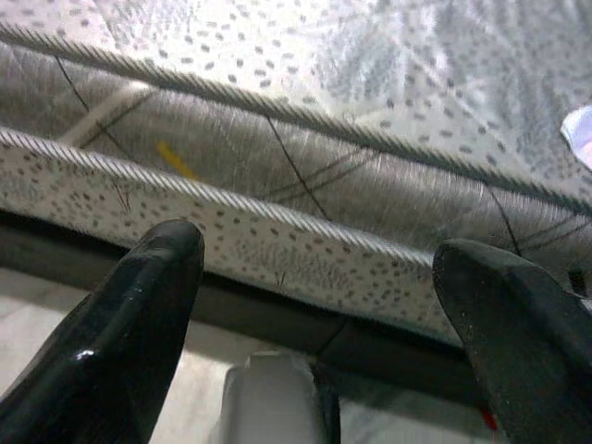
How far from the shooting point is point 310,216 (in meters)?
0.25

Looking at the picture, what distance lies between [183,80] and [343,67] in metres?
0.10

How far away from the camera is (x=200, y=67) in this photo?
222 millimetres

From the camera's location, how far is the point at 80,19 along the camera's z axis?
0.752ft

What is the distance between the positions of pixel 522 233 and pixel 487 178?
0.04 meters

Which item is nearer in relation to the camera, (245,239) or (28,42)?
(28,42)

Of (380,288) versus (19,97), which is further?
(380,288)

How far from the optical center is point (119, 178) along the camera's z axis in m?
0.27

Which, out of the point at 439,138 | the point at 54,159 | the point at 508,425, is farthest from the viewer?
the point at 54,159

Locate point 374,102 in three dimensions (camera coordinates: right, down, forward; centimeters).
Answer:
(4.7, -7.3, 22.9)

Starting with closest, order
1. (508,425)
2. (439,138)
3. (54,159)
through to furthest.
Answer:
1. (508,425)
2. (439,138)
3. (54,159)

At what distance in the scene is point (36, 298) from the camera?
522 mm

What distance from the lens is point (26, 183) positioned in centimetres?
30.8

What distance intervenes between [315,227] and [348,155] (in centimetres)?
5.8

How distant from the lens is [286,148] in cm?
22.6

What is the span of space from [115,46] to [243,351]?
0.42 meters

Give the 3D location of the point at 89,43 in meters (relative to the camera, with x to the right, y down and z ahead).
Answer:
(-0.124, -0.107, 0.222)

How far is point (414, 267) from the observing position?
27.0 cm

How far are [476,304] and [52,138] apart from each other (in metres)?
0.28

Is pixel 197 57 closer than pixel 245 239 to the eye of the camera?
Yes

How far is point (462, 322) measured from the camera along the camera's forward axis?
0.09 metres

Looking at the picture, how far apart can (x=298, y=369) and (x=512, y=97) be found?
0.772 ft

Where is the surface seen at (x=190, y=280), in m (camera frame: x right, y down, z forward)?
(-0.025, 0.014, 0.087)
